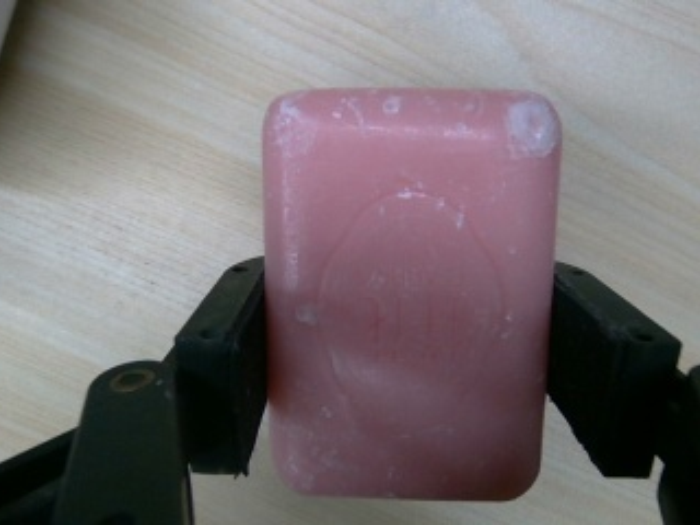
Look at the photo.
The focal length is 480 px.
[request] Give me the depth of the pink soap bar near (x=407, y=296). Don't guess: give can't see it if it isn't shown.
[reply] 3.1 inches
